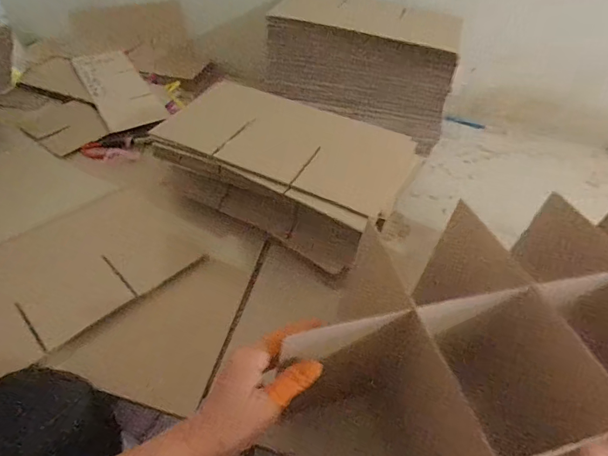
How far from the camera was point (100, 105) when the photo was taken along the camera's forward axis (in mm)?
779

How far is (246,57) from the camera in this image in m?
1.091

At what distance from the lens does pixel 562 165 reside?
2.797 ft

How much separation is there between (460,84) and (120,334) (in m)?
0.824

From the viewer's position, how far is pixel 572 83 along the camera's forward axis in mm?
876

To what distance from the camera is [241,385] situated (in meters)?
0.322

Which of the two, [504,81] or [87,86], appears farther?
[504,81]

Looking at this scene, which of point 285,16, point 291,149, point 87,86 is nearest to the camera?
point 291,149

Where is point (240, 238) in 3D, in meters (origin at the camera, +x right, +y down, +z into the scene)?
(-0.098, 0.016, 0.617)

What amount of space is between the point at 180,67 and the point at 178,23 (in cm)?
10.2

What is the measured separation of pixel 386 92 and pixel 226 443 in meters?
0.633

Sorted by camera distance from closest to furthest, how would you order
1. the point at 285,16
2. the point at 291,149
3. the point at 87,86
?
the point at 291,149 → the point at 285,16 → the point at 87,86

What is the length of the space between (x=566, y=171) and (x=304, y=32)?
581mm

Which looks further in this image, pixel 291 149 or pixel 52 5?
pixel 52 5

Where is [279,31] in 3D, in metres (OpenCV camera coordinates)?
(-0.044, -0.335, 0.687)

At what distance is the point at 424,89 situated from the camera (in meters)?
0.729

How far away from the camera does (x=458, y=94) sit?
903 mm

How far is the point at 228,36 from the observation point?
104.5 cm

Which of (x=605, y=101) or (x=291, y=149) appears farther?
(x=605, y=101)

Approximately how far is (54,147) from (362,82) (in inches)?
22.78

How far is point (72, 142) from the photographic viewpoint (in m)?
0.743

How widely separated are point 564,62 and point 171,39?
2.826 ft

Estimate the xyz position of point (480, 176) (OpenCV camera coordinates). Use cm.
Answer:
(33.3, -9.7, 79.5)
